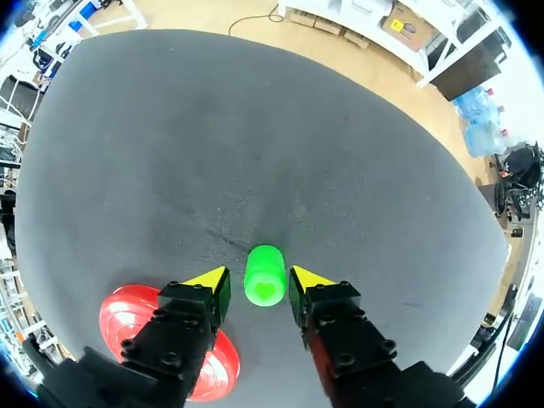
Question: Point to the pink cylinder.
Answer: I can't see the pink cylinder here.

Question: Estimate depth: the green cylinder.
Answer: roughly 9.9 cm

